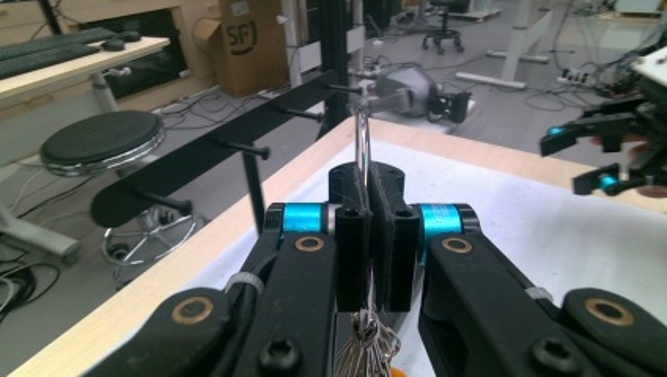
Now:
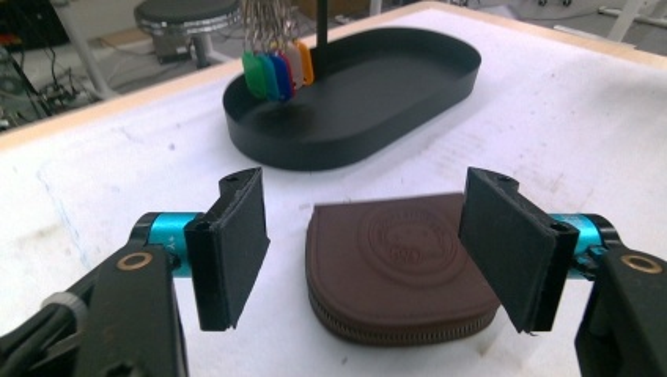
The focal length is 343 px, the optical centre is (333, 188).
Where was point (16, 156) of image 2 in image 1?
out of view
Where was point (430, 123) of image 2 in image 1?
[399, 334]
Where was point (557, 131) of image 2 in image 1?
hidden
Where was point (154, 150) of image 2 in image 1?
out of view
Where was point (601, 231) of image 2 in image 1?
on the gripper
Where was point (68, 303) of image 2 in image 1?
on the gripper
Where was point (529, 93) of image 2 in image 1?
hidden
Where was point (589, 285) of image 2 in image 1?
out of view
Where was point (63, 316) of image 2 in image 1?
on the gripper
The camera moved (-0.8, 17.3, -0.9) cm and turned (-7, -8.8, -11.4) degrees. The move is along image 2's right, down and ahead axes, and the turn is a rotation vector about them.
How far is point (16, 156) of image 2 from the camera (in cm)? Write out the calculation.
Same point in image 1: out of view, so can't triangulate
Depth by eye ~ 28.7 cm
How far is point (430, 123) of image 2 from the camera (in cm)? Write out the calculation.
Same point in image 1: (399, 334)
Lens distortion: small
Without the rotation = (399, 334) rotated by (7, 8.8, 11.4) degrees = (425, 306)
Parallax in y = 306 - 123 = 183 px
Pixels from centre = 306 - 188 = 118 px
Depth = (focal length * move down - pixels from centre * move ahead) / parallax = (343 * 17.3 - 118 * (-0.9)) / 183 = (5933.9 - (-106.2)) / 183 = 6040.1 / 183 = 33.0 cm
